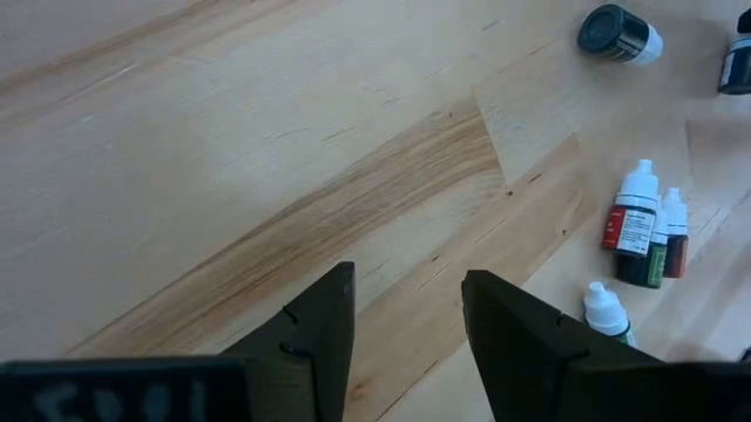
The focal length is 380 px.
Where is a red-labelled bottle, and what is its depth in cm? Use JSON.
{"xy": [629, 226], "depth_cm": 18.0}
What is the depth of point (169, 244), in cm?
9.8
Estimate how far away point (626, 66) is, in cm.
18.4
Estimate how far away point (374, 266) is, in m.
0.129
